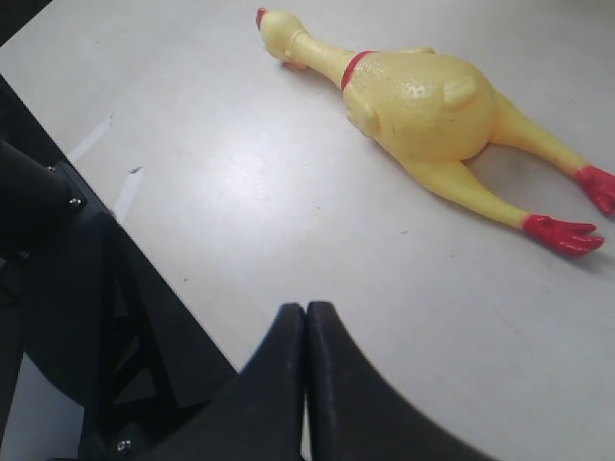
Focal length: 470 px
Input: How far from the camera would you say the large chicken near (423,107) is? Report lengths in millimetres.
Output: 335 mm
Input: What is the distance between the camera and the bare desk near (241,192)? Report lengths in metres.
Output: 0.452 m
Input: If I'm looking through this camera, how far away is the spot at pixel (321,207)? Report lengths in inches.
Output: 16.1 in
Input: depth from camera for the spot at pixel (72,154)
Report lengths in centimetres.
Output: 58.4 cm
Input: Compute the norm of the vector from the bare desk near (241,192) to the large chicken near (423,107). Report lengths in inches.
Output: 7.6 in
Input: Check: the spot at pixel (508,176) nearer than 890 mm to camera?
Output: yes
